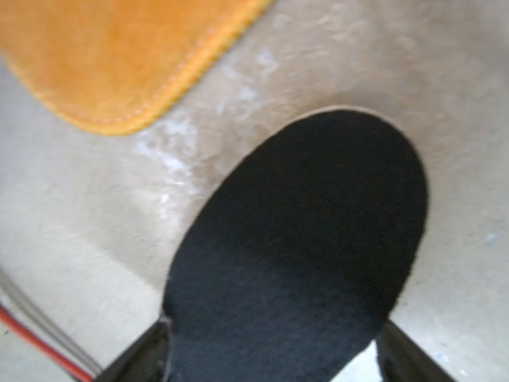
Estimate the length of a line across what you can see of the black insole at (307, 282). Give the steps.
Actual size: about 7.8 cm
Edge pixels: (192, 225), (384, 321)
Size in the image = sqrt((384 - 192)^2 + (321 - 225)^2) = 215 px
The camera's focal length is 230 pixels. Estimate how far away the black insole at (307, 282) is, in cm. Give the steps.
Depth = focal length * actual size / size in the image = 230 * 7.8 / 215 = 8.3 cm
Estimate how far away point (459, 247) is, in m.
0.080
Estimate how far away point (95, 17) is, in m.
0.061
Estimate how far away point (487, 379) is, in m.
0.100
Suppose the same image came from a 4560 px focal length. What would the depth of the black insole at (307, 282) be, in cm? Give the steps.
Depth = focal length * actual size / size in the image = 4560 * 7.8 / 215 = 165.4 cm
